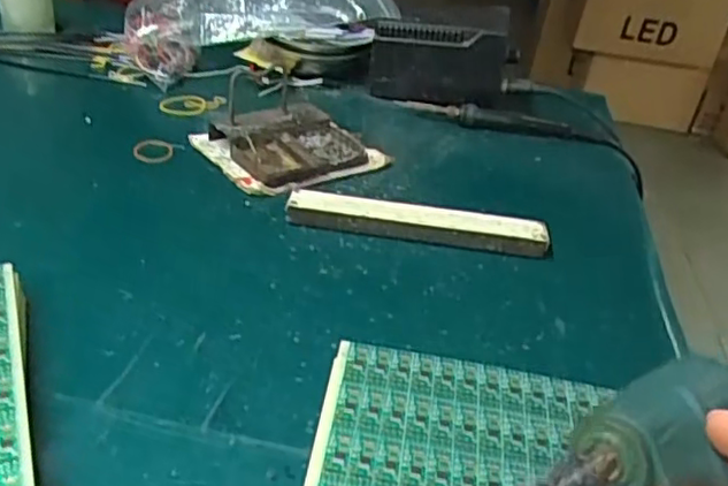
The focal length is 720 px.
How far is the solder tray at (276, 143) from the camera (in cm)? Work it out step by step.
Edges: (188, 137), (391, 161)
Physical span: about 18.8 cm
Span in pixels = sqrt((391 - 188)^2 + (161 - 137)^2) = 204 px
Depth = focal length * physical span / span in pixels = 720 * 18.8 / 204 = 66.4 cm
